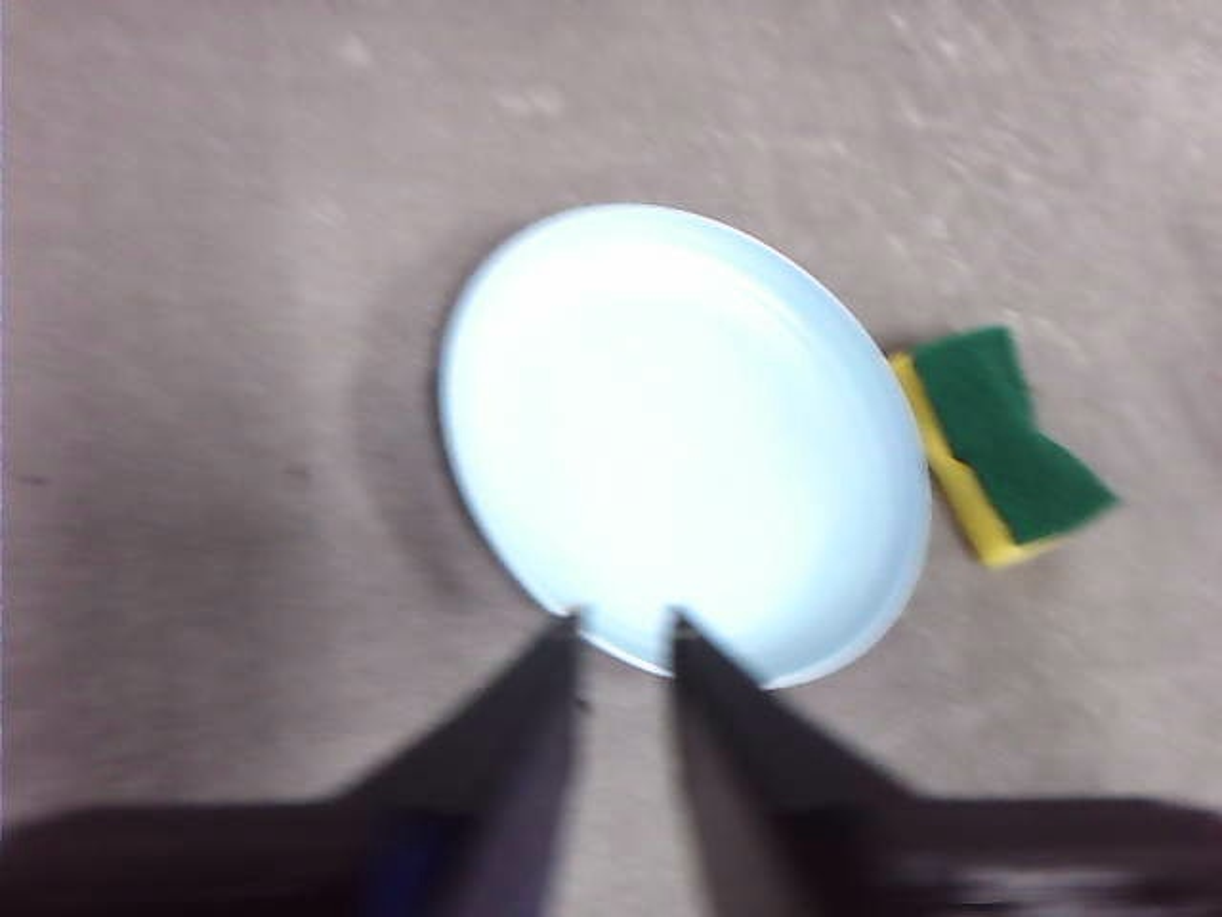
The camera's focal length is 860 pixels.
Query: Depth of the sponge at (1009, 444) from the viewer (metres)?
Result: 0.381 m
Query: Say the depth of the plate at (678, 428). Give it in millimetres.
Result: 350 mm
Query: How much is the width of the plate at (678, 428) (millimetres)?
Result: 203 mm
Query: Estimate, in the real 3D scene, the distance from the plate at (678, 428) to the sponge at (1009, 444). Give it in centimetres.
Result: 15.0 cm
